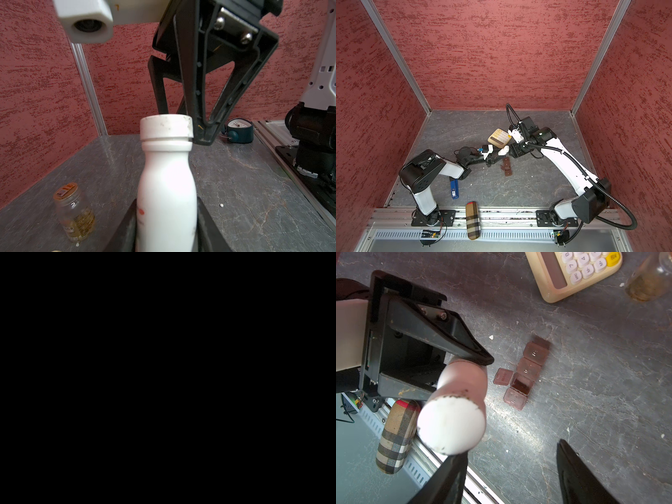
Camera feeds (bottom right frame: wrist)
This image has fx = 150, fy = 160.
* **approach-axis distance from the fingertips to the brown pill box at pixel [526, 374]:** 17.5 cm
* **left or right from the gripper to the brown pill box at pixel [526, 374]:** right
